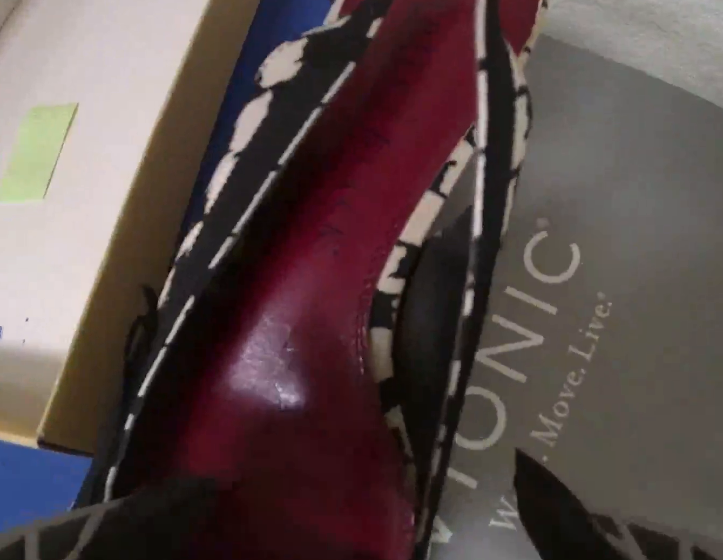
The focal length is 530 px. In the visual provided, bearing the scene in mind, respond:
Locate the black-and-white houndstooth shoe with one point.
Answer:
(306, 432)

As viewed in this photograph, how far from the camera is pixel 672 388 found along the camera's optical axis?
0.134 meters

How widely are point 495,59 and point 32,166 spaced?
19.9 cm

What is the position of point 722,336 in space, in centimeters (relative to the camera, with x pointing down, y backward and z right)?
(1.4, -13.9, 10.2)

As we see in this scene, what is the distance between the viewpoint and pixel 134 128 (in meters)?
0.213

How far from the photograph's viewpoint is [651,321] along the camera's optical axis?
0.463 ft

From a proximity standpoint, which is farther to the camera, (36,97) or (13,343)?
(36,97)

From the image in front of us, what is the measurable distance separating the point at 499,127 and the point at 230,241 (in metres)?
0.056

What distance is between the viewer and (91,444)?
0.473ft

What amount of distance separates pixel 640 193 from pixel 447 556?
118mm

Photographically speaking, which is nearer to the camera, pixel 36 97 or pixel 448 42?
pixel 448 42

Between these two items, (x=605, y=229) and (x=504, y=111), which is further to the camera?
(x=605, y=229)

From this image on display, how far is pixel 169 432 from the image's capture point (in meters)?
0.114

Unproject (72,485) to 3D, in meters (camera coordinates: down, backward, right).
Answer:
(0.067, -0.160, -0.097)

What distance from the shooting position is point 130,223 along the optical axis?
15.4cm

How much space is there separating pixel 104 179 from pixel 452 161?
0.145 meters

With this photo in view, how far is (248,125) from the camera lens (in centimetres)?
11.4

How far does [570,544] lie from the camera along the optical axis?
0.083 m
